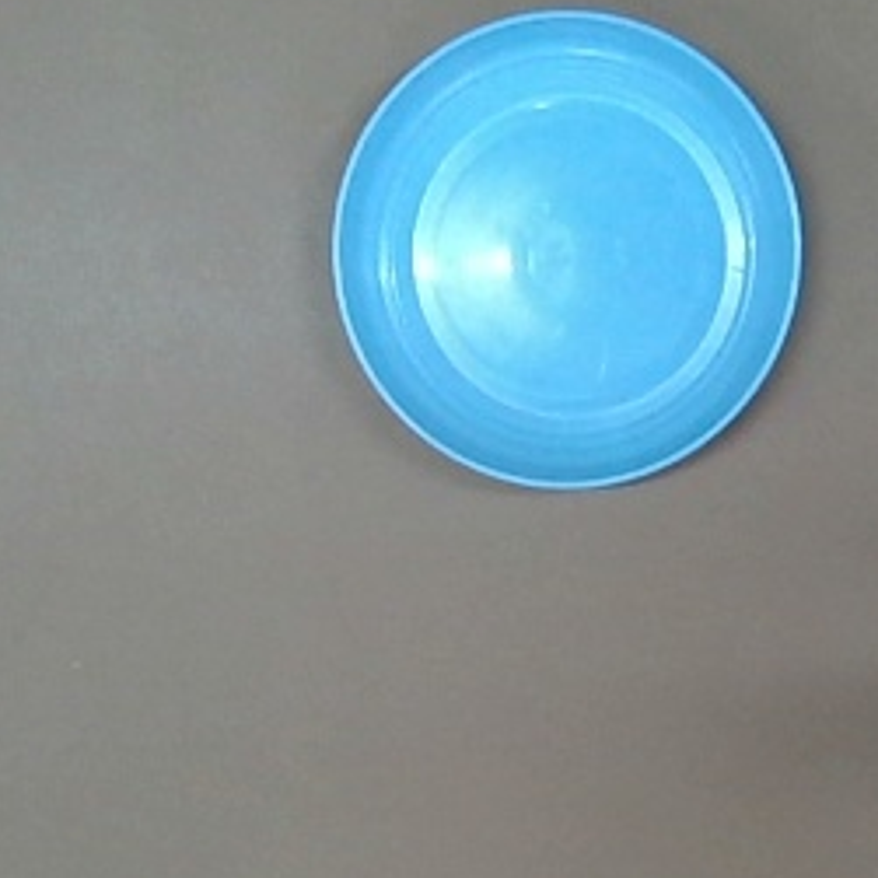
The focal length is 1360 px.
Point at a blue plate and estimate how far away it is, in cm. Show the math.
Pixel: (568, 246)
Edge pixels: (566, 12), (566, 487)
Span in pixels = 487 − 12 = 475 px
Actual span ≈ 19.9 cm
Depth = focal length × actual span ÷ span in pixels = 1360 × 19.9 ÷ 475 = 57.0 cm
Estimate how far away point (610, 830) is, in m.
0.640
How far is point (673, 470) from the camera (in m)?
0.613
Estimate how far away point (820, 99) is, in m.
0.586
